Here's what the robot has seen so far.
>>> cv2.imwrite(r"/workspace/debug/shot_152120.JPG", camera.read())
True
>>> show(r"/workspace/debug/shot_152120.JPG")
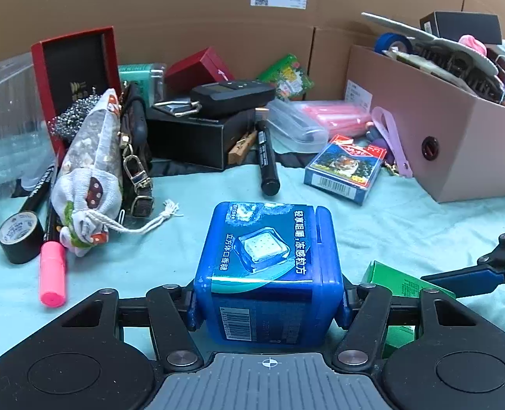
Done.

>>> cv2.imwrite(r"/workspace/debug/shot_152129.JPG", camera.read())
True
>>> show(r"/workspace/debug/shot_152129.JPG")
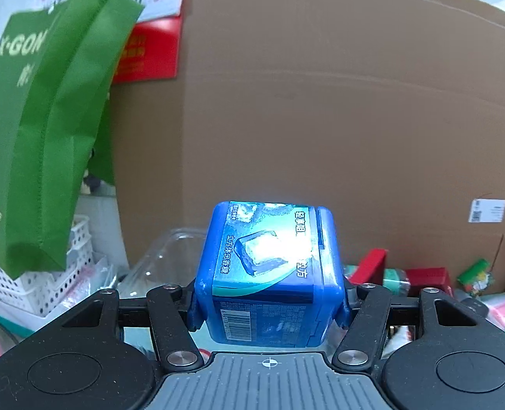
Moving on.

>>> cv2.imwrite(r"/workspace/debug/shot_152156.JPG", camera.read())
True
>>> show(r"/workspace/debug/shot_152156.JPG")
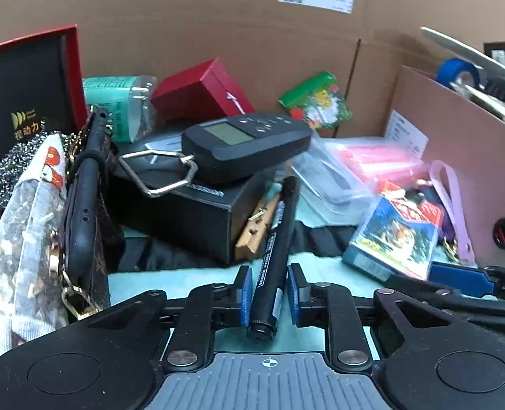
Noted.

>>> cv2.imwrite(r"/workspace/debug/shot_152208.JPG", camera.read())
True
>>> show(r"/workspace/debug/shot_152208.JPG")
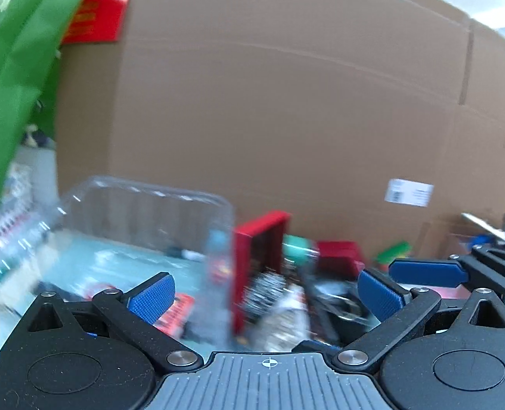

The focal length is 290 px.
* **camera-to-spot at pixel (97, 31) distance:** 34.3 cm
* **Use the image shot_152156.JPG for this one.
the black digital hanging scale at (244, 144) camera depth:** 16.6 cm
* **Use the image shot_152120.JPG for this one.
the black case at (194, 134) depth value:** 25.7 cm
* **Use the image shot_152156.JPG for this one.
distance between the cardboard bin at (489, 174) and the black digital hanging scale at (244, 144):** 20.2 cm
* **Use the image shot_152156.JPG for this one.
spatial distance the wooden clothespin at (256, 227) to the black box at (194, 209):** 4.5 cm
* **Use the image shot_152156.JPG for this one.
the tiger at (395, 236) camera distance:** 18.7 cm
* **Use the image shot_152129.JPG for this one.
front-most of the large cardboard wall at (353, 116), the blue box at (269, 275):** The blue box
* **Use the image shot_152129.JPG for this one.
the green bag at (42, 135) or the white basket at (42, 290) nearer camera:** The green bag
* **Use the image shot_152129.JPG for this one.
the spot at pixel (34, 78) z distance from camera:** 20.9 cm
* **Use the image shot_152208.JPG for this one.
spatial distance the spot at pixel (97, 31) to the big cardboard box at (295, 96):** 32.2 cm
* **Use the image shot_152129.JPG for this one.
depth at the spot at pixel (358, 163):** 36.9 cm
